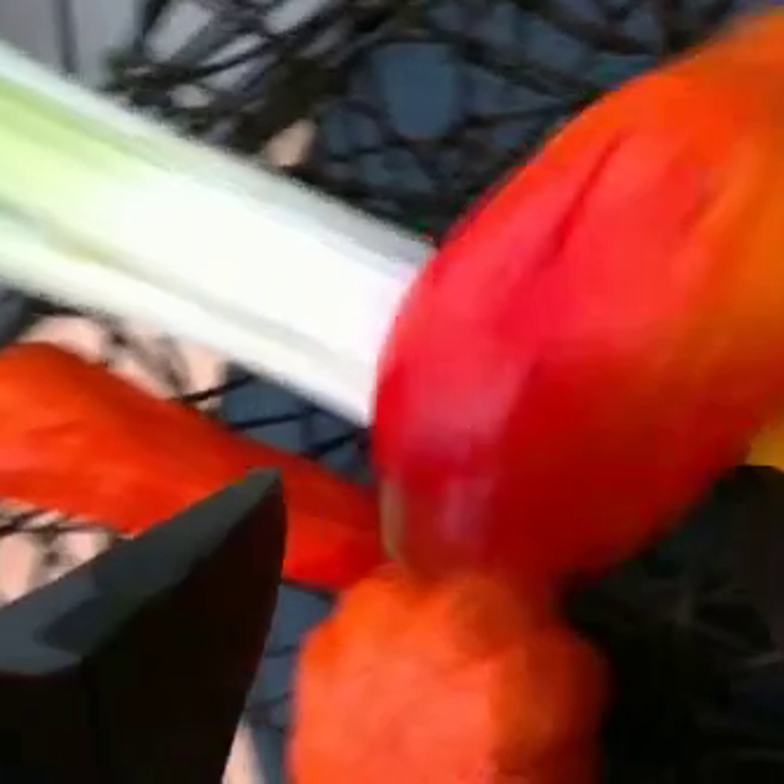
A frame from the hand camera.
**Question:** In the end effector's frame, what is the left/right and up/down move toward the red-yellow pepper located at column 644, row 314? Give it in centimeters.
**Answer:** It's 2.1 centimeters right and 2.3 centimeters up.

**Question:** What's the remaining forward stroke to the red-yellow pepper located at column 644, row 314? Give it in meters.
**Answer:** 0.014 meters along the approach axis.

